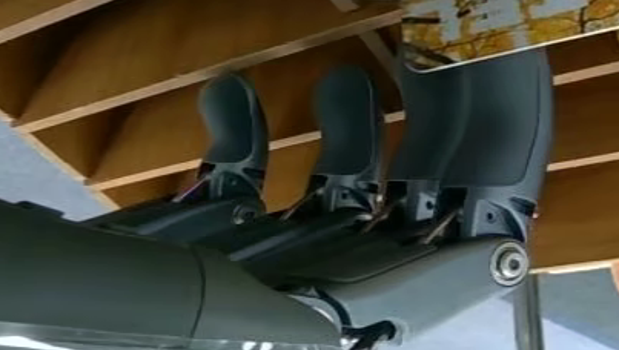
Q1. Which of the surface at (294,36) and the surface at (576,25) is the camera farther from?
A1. the surface at (294,36)

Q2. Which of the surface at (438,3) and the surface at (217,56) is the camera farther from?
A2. the surface at (217,56)

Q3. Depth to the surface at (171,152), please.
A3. 14.6 centimetres

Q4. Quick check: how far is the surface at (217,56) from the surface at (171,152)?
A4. 2.8 centimetres

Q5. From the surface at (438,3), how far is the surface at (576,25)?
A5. 2.2 centimetres

